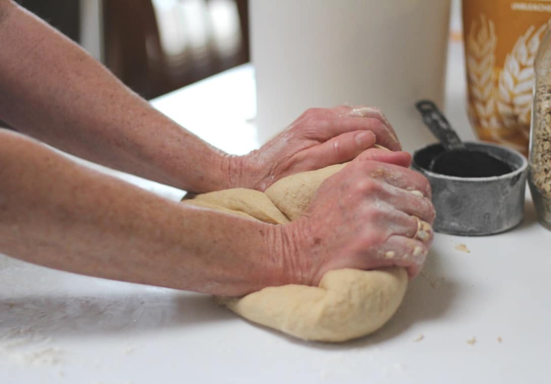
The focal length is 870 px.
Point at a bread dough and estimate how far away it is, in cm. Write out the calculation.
Pixel: (334, 290)
Edges: (233, 189), (366, 333)
Apparent span = sqrt((366 - 233)**2 + (333 - 189)**2) = 196 px
Actual span ~ 22.0 cm
Distance = focal length * actual span / apparent span = 870 * 22.0 / 196 = 97.7 cm
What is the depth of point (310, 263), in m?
1.015
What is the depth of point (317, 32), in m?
1.405
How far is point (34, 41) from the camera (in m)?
1.155
